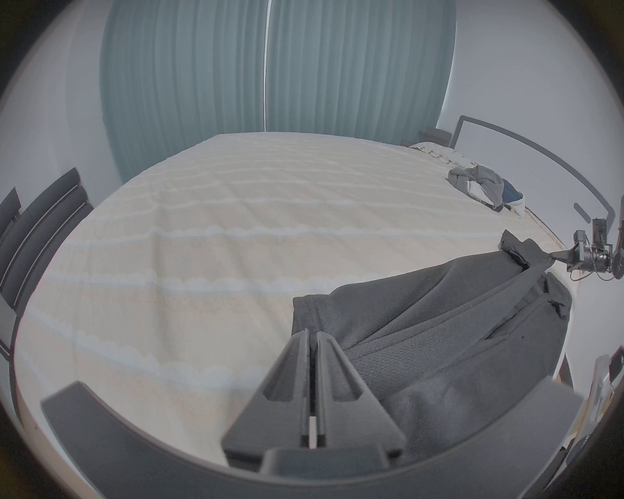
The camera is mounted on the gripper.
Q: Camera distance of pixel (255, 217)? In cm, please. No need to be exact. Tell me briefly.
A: Around 22 centimetres.
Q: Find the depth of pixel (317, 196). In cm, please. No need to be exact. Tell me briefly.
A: I'd estimate 28 centimetres.
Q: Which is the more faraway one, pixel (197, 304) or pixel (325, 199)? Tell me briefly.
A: Pixel (325, 199), I'd say.
